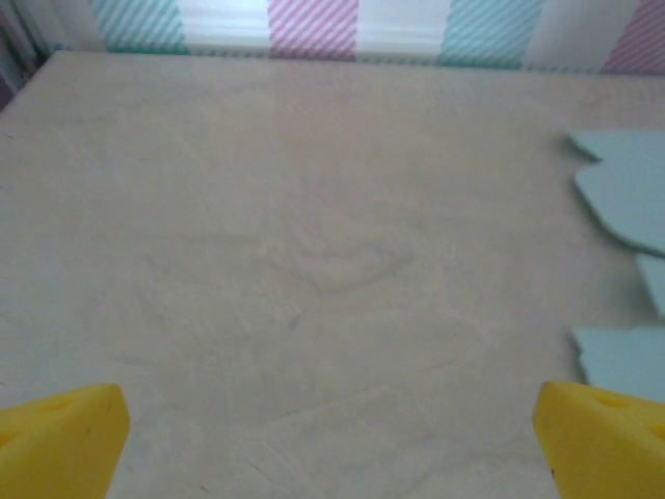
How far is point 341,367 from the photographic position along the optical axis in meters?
0.212

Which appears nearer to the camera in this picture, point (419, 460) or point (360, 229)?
point (419, 460)

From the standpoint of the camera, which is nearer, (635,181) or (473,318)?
(473,318)

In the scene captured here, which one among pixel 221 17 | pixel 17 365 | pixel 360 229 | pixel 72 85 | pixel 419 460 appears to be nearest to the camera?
pixel 419 460

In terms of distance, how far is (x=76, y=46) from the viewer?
1.392ft

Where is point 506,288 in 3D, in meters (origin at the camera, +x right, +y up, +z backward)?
(0.108, -0.023, -0.245)

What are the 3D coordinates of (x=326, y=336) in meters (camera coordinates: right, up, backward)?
(0.000, -0.046, -0.222)

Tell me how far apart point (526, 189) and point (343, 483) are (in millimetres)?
235

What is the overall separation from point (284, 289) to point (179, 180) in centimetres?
12.2

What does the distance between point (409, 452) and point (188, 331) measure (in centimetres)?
12.9

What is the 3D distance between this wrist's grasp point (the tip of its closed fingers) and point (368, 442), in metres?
0.113

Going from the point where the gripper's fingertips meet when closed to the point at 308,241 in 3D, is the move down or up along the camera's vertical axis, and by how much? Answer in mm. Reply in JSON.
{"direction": "up", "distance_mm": 41}

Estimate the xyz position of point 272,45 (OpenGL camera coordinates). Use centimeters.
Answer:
(-5.5, 21.1, -41.7)

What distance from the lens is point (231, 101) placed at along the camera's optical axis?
0.356m

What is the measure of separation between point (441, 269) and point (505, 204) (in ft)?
0.265

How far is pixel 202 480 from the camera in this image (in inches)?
7.01

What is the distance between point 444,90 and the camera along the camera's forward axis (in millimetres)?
376

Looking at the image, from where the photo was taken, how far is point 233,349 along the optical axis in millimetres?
216

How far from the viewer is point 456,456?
0.612 feet

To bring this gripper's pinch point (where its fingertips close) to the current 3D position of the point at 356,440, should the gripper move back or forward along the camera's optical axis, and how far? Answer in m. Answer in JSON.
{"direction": "forward", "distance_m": 0.097}

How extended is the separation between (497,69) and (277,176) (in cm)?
28.8

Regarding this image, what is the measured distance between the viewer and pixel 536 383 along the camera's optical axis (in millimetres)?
209

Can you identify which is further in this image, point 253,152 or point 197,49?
point 197,49

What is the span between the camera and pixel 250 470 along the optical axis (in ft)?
0.594

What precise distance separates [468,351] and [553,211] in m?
0.135

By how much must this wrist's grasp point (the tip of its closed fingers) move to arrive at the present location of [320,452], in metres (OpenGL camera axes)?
(-0.004, -0.057, -0.094)

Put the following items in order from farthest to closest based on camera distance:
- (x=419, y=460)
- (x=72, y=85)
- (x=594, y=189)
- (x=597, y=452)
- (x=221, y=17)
(x=221, y=17) → (x=72, y=85) → (x=594, y=189) → (x=419, y=460) → (x=597, y=452)
